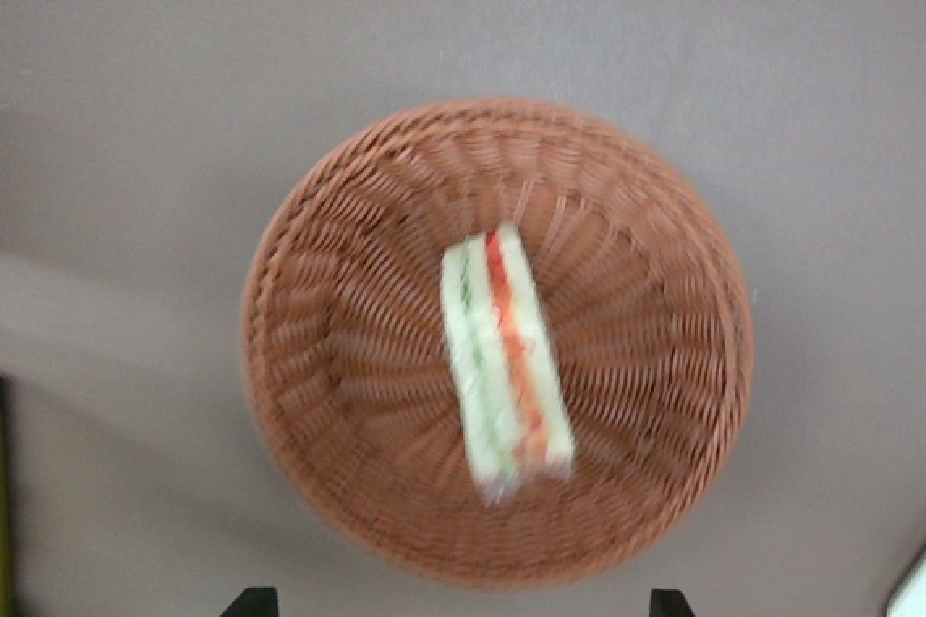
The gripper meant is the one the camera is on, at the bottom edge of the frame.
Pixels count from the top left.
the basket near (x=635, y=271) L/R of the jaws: right
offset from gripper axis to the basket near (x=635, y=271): right 8cm / up 9cm
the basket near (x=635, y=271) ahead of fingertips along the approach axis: 23cm
